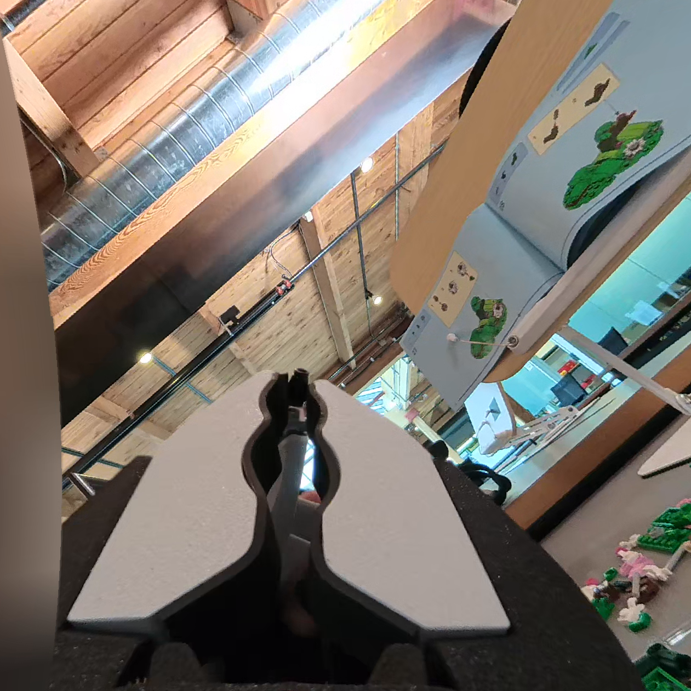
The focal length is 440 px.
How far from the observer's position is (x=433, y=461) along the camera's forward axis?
0.094m

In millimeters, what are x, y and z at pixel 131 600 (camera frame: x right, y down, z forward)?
(-32, 38, 56)

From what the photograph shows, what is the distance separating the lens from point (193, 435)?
0.309 ft

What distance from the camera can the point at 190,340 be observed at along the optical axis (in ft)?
13.643

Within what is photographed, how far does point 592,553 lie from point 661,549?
9.3 cm

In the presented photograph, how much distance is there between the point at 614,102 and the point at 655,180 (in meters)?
0.075

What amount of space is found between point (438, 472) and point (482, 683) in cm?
4.2

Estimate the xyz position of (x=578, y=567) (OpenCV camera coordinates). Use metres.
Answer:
(0.174, 0.172, 0.337)

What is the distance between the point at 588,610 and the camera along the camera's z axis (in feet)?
0.212

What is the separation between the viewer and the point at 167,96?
2.694 metres

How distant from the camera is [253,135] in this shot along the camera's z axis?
2615 millimetres

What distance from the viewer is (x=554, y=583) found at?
2.70 inches

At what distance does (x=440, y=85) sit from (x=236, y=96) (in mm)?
1192

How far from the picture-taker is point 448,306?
543mm

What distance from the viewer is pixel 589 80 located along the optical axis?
1.398 feet

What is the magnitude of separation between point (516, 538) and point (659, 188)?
1.250 feet

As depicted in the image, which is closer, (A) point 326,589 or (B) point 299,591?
(A) point 326,589

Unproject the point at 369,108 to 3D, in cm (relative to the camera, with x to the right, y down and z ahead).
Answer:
(9.2, -126.5, 273.7)

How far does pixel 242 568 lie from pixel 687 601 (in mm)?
232

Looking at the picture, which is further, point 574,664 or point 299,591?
point 299,591
